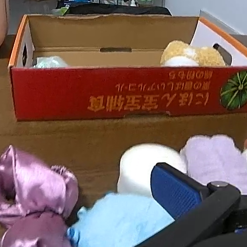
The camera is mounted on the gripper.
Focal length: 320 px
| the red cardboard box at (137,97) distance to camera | 372 mm. |
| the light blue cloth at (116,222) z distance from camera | 212 mm. |
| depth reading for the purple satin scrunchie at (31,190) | 215 mm. |
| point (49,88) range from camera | 343 mm. |
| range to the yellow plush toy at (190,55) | 438 mm. |
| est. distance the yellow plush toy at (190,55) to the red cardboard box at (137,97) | 122 mm. |
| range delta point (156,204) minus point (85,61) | -288 mm. |
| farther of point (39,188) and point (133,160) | Point (133,160). |
